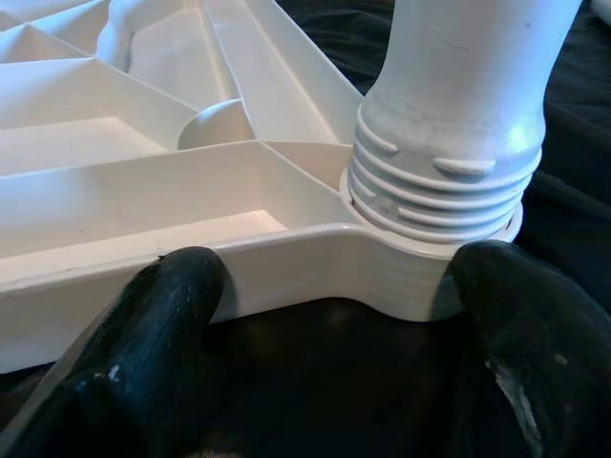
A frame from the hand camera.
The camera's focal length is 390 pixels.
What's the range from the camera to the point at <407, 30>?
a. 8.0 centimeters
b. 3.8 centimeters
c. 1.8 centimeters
a
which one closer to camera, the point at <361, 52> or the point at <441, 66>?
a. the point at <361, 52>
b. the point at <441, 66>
b
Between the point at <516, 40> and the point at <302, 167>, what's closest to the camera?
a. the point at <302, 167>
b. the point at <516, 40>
b
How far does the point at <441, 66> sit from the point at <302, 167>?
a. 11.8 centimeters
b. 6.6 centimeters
b
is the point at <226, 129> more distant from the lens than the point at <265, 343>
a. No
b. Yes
b
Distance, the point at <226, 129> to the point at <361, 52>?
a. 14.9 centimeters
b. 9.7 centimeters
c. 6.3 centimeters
a
